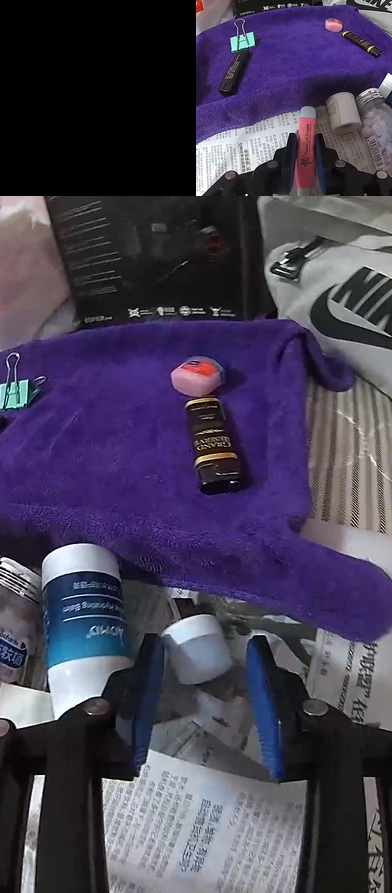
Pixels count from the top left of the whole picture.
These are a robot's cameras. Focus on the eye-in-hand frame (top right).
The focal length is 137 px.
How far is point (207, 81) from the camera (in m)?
0.158
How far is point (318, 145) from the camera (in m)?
0.103
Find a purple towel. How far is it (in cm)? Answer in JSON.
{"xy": [296, 64], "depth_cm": 17.7}
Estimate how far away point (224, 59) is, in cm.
18.3
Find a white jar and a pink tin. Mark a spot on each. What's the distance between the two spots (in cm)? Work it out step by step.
White jar: pixel (344, 111), depth ≈ 11.5 cm
Pink tin: pixel (333, 24), depth ≈ 22.3 cm
Offset across the image ≈ 15.5 cm
Depth offset = 22.3 − 11.5 = 10.8 cm
Distance = √(offset across the image² + depth offset²) = √(15.5² + 10.8²) = 18.9 cm
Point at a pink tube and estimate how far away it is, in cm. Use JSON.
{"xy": [306, 148], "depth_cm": 11.3}
